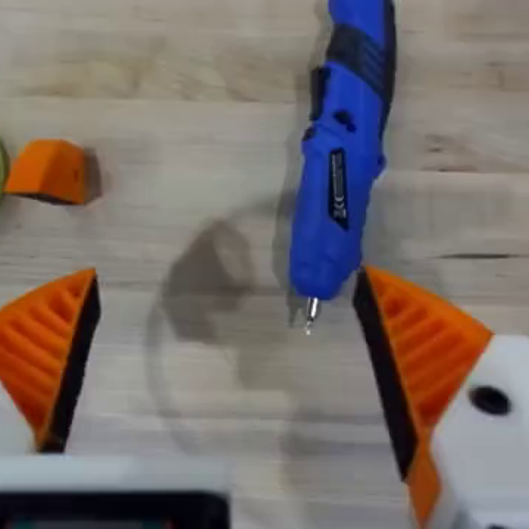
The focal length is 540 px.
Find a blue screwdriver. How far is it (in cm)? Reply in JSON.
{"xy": [354, 78], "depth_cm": 34.3}
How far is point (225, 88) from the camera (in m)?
0.38
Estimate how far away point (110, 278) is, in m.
0.39
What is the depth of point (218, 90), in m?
0.38
